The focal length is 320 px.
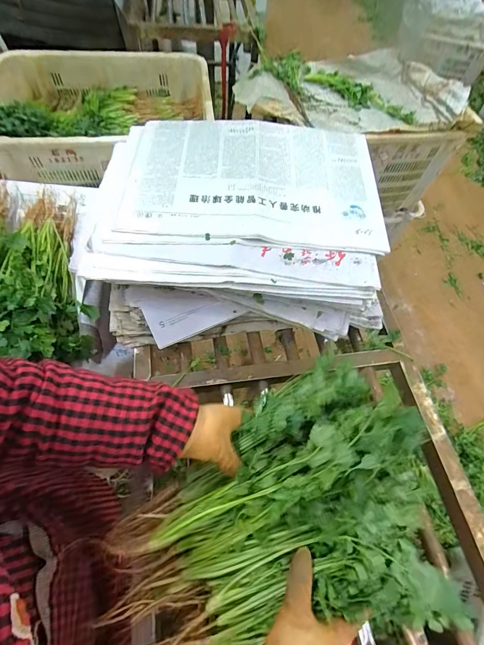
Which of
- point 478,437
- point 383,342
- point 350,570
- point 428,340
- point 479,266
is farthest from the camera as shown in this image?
point 479,266

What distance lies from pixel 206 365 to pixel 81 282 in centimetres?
25.2

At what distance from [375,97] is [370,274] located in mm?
1086

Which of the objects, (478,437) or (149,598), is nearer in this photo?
(149,598)

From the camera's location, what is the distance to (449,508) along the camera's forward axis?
446 mm

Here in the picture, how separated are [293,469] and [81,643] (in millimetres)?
323

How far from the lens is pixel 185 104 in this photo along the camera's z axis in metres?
1.157

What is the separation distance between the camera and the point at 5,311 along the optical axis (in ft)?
1.397

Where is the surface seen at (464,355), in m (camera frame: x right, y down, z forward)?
(1.050, 0.157, 1.526)

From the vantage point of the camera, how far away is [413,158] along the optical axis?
113.9cm

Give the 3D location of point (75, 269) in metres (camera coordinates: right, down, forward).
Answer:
(-0.215, -0.069, 0.416)

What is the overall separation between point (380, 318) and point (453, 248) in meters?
1.705

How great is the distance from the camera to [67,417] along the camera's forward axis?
0.304 meters

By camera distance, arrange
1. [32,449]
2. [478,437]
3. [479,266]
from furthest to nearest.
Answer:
[479,266] > [478,437] > [32,449]

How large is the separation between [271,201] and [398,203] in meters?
1.096

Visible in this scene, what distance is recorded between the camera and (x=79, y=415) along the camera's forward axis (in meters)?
0.306

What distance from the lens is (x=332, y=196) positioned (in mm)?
513

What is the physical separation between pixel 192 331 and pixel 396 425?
0.296m

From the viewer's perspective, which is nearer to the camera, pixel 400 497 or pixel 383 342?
pixel 400 497

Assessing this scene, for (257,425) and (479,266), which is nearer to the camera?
(257,425)

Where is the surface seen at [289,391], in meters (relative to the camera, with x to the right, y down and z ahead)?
(0.062, 0.090, 0.416)

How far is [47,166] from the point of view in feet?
2.951

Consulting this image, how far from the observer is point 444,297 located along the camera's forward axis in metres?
1.677
